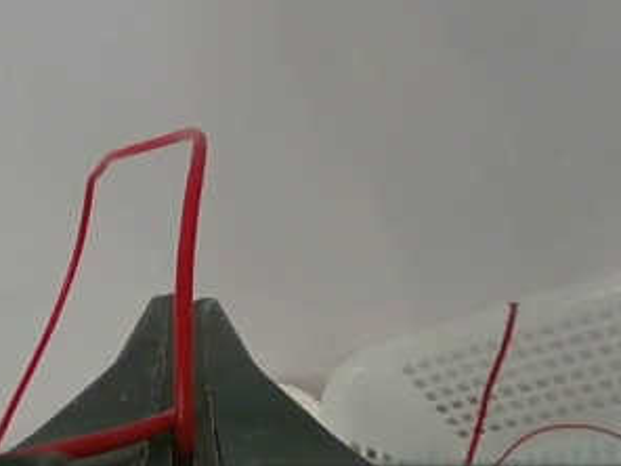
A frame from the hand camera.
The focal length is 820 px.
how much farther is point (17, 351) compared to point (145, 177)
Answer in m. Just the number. 0.153
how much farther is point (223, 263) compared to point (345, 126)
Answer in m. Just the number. 0.089
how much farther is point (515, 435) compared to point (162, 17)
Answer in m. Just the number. 0.232
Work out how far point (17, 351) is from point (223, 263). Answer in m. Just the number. 0.187
